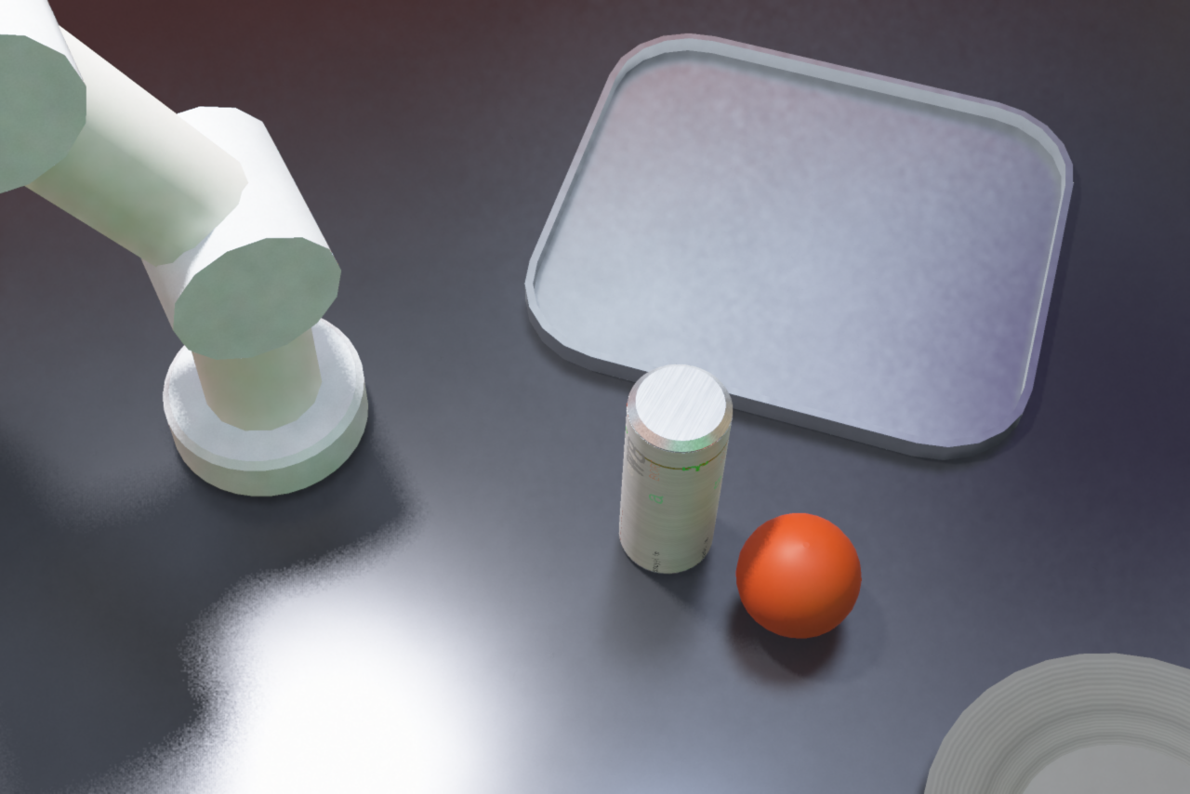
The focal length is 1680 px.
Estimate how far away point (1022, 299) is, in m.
1.049
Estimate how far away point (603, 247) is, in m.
1.066
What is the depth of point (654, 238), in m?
1.071
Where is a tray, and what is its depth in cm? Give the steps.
Position in the image: (809, 244)
Opposite edges: (562, 187), (1049, 301)
Apparent span = sqrt((1049 - 562)^2 + (301 - 187)^2) = 500 px
Physical span: about 31.3 cm
Depth = focal length * physical span / apparent span = 1680 * 31.3 / 500 = 105.2 cm
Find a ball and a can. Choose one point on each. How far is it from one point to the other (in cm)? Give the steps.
Ball: at (799, 575), depth: about 86.9 cm
Can: at (673, 467), depth: about 84.2 cm
Difference in the image plane: about 8.7 cm
Depth difference = 86.9 - 84.2 = 2.7 cm
Distance = sqrt(difference in the image plane^2 + depth difference^2) = sqrt(8.7^2 + 2.7^2) = 9.1 cm
